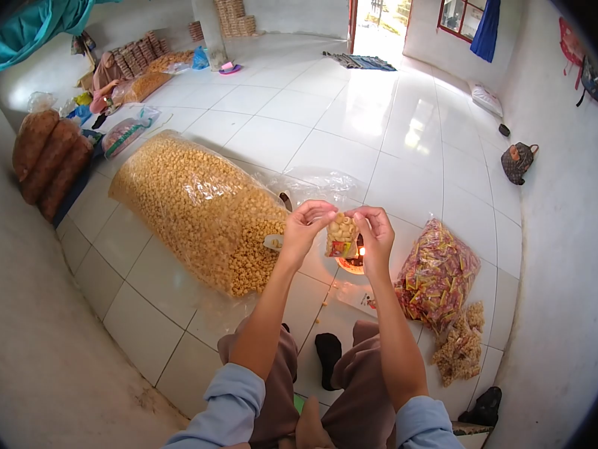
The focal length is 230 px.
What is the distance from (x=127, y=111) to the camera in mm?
1545

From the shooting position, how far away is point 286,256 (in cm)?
35.0

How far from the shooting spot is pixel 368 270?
13.47 inches

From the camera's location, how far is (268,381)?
1.085 ft

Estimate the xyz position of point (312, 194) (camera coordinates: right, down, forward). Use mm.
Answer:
(53, -117, 878)

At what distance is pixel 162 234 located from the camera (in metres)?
0.703

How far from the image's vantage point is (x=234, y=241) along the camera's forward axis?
30.70 inches

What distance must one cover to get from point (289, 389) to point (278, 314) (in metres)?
0.186

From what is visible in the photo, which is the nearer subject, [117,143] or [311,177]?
[311,177]

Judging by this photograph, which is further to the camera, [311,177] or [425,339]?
[311,177]

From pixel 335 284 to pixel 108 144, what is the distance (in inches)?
67.54

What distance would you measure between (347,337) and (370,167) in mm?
832

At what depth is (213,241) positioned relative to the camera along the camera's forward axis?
74.5cm

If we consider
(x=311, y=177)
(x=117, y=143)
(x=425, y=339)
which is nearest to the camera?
(x=425, y=339)

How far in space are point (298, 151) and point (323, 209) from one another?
849 millimetres

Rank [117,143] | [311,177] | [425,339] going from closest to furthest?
[425,339] < [311,177] < [117,143]

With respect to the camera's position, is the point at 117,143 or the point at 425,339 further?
the point at 117,143

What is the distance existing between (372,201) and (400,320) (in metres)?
0.709

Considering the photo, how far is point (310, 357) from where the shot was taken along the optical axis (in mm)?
657

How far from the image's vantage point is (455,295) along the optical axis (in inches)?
26.75

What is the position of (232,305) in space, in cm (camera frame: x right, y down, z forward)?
(-21.0, 25.6, 67.3)

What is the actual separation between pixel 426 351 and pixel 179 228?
1.023 meters

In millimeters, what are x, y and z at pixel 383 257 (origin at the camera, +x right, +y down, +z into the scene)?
(131, 50, 338)
